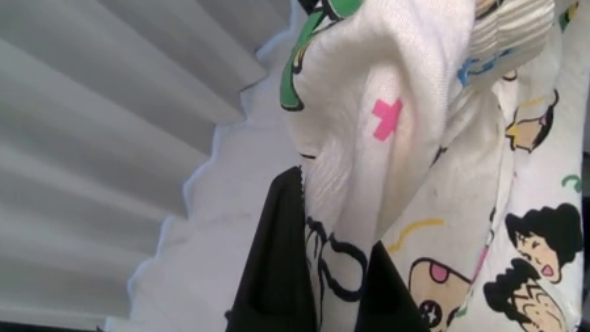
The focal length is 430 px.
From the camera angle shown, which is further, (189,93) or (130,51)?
(189,93)

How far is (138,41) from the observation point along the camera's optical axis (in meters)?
1.21

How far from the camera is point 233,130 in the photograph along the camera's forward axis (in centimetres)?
158.0

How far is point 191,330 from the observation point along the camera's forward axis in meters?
1.35

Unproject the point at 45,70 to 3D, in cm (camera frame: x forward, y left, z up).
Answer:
(107.9, 64.4, 24.8)

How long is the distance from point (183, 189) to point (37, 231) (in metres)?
0.52

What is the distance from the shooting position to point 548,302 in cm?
24.5

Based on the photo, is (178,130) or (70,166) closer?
(70,166)

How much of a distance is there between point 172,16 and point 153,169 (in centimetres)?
50.9

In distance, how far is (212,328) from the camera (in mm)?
1307

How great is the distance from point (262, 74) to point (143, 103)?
448 millimetres

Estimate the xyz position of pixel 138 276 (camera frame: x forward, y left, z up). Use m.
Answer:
(1.536, 0.581, -0.409)

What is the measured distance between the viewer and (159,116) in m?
1.38

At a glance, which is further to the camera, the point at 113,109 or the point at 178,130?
the point at 178,130

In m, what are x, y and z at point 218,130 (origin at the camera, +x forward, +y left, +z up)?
(1.607, 0.288, 0.131)

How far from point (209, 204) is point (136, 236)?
284 mm

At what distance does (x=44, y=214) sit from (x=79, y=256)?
214 millimetres

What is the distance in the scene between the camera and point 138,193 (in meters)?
1.40

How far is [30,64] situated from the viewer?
1051mm

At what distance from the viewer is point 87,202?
1.30 meters

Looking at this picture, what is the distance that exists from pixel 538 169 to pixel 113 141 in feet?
4.14
